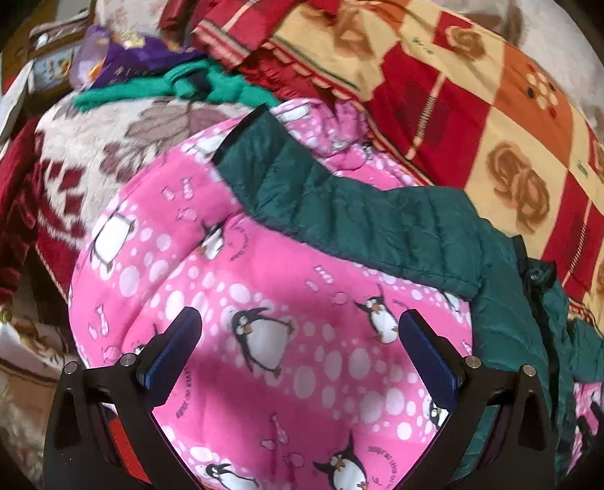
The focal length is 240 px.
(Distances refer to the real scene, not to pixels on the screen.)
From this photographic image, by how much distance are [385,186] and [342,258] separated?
243 millimetres

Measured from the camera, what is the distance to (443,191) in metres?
0.29

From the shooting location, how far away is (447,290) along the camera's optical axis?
234 millimetres

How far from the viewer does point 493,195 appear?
14.37 inches

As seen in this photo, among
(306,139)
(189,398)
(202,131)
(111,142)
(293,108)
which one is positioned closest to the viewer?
(189,398)

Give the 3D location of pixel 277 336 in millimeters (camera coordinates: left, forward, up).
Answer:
(20, 176, -72)

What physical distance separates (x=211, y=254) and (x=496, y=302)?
347 mm

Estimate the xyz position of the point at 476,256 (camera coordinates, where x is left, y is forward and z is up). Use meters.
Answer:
(-0.221, 0.241, -0.014)

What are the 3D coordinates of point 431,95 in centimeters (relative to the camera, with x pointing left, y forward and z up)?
(-27.9, 37.6, 32.3)

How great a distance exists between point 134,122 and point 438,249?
38.3cm

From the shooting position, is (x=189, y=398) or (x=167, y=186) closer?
(x=189, y=398)

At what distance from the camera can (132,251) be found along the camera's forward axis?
0.533 ft

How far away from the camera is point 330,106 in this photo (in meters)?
0.33

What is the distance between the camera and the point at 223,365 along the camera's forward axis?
152 mm

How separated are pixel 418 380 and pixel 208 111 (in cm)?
37.6

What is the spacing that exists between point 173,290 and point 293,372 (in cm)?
11.7

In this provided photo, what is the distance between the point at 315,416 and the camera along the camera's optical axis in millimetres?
140

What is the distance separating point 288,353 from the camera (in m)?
0.17

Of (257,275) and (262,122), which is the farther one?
(262,122)

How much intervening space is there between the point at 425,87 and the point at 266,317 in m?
0.53

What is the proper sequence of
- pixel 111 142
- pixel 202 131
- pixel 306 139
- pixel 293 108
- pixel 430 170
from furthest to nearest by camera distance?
1. pixel 430 170
2. pixel 306 139
3. pixel 293 108
4. pixel 202 131
5. pixel 111 142

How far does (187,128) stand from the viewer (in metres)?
0.23
